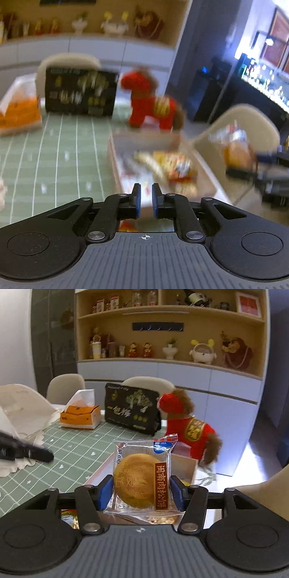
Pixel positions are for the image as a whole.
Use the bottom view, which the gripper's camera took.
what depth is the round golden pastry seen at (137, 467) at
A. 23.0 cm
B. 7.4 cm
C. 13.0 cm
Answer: C.
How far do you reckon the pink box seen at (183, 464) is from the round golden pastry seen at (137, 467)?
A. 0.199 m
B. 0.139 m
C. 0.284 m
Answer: C.
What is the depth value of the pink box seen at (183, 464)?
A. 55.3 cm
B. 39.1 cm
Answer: B.
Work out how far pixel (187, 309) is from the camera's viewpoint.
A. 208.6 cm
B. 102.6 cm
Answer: B.
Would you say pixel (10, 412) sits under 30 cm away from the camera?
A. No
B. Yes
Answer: A.
